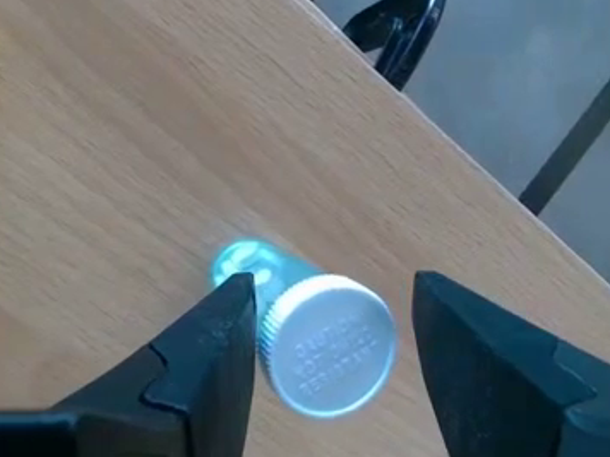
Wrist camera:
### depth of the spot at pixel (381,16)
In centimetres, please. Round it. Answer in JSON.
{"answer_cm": 32}

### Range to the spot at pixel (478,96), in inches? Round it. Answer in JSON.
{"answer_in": 49}

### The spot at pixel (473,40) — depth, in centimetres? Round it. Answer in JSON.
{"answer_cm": 122}

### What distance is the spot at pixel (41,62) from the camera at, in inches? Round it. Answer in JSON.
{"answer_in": 6}

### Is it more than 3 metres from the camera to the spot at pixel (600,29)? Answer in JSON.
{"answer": false}

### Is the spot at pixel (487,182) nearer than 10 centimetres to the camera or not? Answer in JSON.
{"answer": false}

